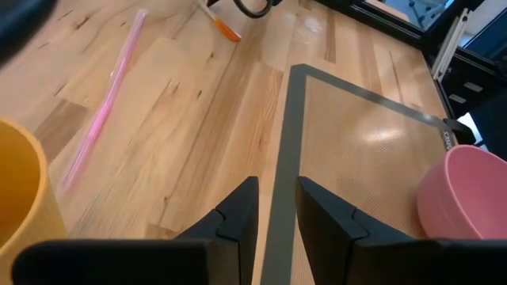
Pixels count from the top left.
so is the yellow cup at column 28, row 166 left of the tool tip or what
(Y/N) Y.
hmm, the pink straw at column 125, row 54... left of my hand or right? Left!
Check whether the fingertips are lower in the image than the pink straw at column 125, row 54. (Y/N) Y.
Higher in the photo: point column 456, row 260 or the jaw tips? In the photo, the jaw tips appear higher than point column 456, row 260.
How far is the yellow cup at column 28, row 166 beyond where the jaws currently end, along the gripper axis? 2.4 centimetres more.
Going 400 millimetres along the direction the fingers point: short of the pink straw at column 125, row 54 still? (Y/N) N.
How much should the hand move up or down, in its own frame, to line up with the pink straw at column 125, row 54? You'd move 5.3 centimetres up.
